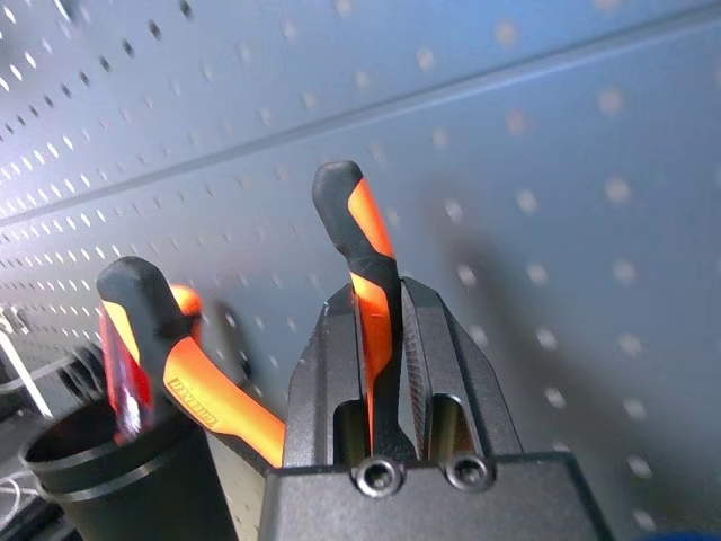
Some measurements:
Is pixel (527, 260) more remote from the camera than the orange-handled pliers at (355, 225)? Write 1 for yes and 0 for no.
1
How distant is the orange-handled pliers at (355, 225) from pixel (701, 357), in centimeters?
11.7 centimeters.
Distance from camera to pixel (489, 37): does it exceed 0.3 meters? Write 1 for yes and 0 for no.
0
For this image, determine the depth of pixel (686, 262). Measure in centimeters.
12.5 centimeters.
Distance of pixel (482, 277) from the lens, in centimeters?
16.2 centimeters.
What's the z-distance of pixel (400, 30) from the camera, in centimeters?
14.1 centimeters.
